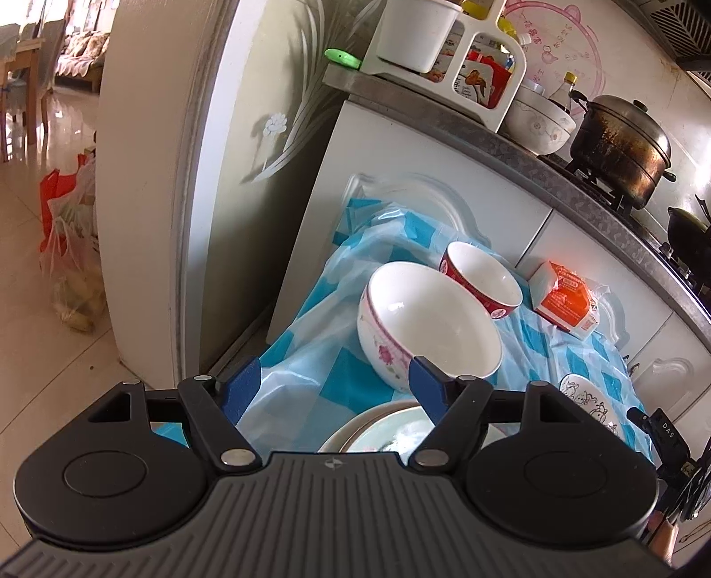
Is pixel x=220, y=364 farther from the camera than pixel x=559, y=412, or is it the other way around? Farther: pixel x=220, y=364
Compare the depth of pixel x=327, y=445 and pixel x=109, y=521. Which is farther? The more distant is pixel x=327, y=445.
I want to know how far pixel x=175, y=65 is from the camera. Maybe 297 mm.
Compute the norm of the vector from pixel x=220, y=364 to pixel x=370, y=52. approx 832 mm
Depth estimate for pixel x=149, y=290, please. Looks like 520 mm.
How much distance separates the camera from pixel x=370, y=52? Pixel x=370, y=52 sits about 440 mm away.
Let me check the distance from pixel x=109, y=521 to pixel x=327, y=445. They're about 153 mm apart.
